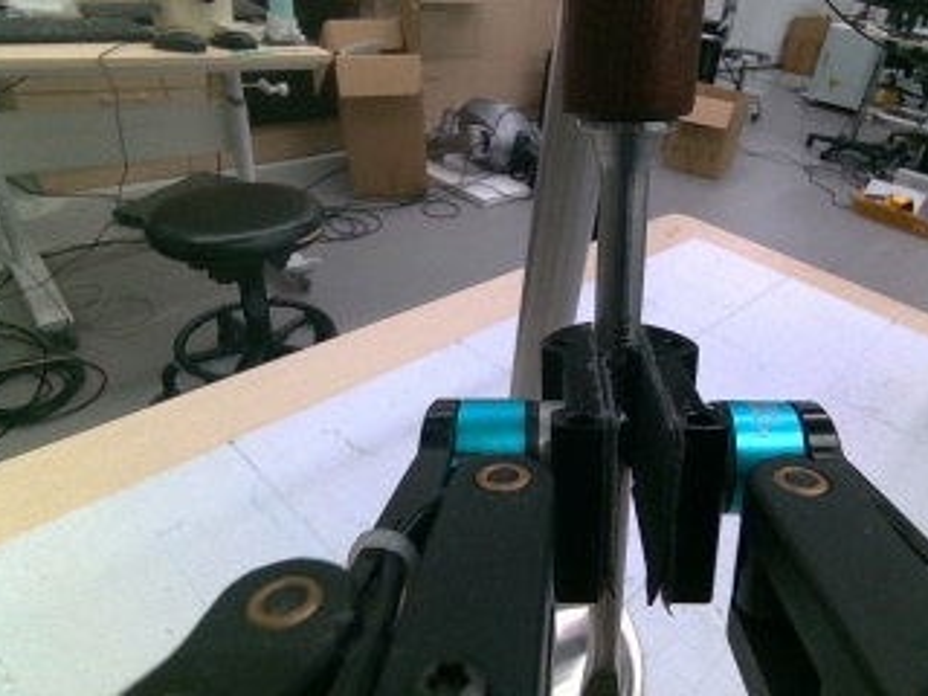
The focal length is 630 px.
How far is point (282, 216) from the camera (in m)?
1.19
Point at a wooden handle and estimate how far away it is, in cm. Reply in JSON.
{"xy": [630, 36], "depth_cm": 8.5}
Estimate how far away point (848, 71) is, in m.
4.66
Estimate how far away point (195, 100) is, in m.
1.74
